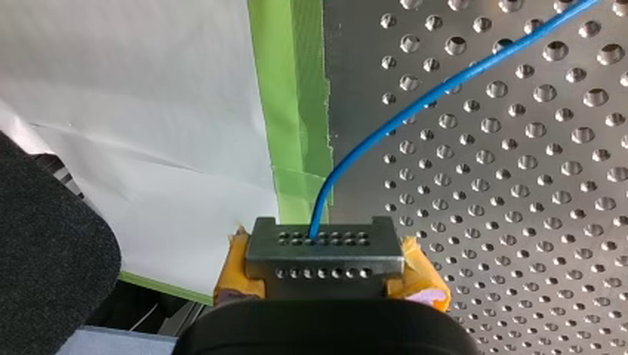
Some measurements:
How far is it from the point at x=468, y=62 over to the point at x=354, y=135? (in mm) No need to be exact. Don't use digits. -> seventy-six millimetres
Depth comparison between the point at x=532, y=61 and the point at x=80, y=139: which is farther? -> the point at x=80, y=139
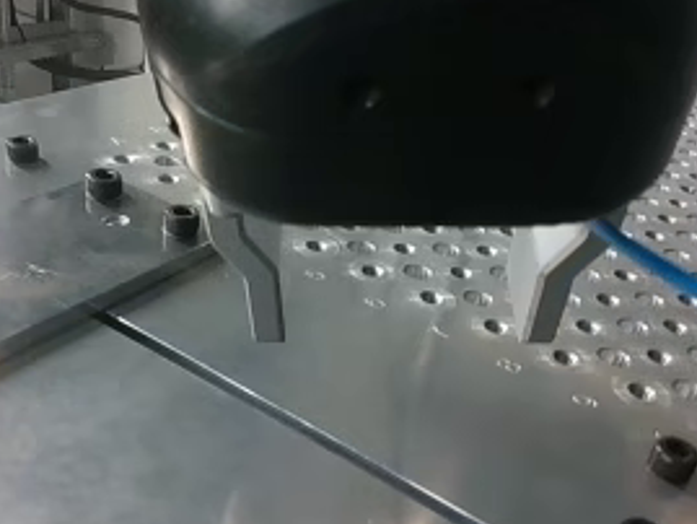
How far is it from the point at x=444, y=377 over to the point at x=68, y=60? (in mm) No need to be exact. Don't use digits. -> two thousand one hundred five millimetres
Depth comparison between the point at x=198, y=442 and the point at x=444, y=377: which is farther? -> the point at x=444, y=377
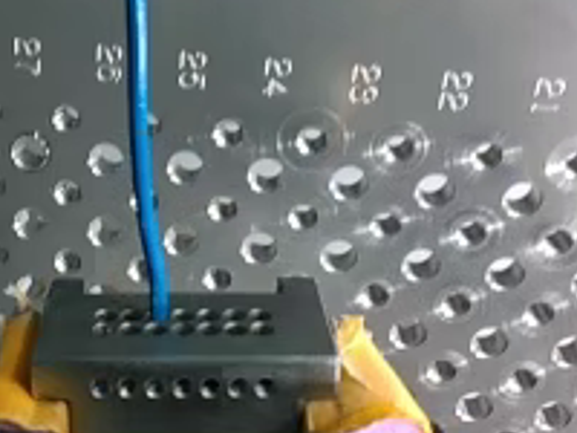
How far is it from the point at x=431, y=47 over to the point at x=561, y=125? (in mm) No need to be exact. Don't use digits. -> thirty-five millimetres
